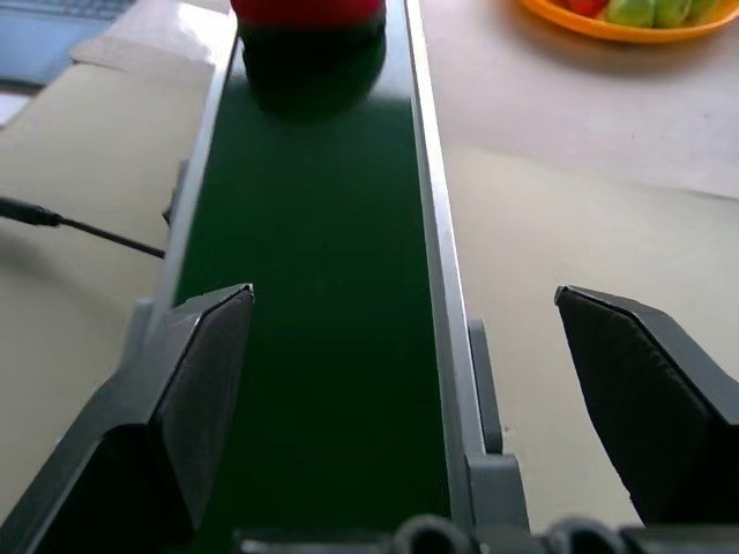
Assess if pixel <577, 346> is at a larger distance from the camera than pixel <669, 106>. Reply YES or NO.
NO
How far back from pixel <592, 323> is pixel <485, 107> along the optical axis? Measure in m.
Pixel <485, 107> sits deeper in the scene than pixel <592, 323>, by 0.200 m.
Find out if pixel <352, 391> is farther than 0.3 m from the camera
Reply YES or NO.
NO
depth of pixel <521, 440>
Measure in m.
Judging by eye, pixel <521, 440> is 0.172 m from the camera.
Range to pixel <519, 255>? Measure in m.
Pixel <519, 255> is at a depth of 0.225 m.
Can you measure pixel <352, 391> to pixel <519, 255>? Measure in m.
The distance from pixel <352, 391> to pixel <519, 255> is 0.137 m.
